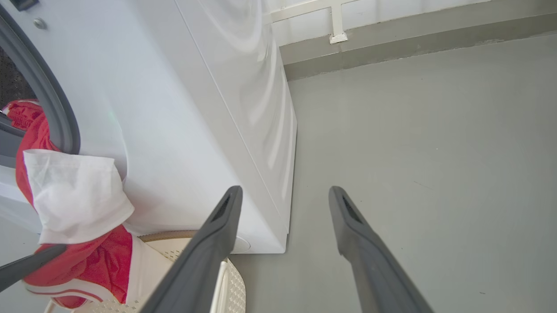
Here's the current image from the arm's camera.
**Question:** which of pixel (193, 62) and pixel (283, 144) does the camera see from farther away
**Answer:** pixel (283, 144)

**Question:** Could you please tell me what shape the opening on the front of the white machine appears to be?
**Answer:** Round, with a curved rim

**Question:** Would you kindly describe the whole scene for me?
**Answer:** A white front-loading machine, which looks like a washer or dryer, stands on a plain grey floor, with red and white fabric hanging from its opening into a light-coloured basket. Two dark gripper fingers reach in from the bottom of the view. A white railing runs along the wall at the top.

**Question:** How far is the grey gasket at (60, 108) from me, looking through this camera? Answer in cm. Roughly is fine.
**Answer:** 22

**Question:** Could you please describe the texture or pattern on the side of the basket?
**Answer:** The side of the basket is perforated with many small holes.

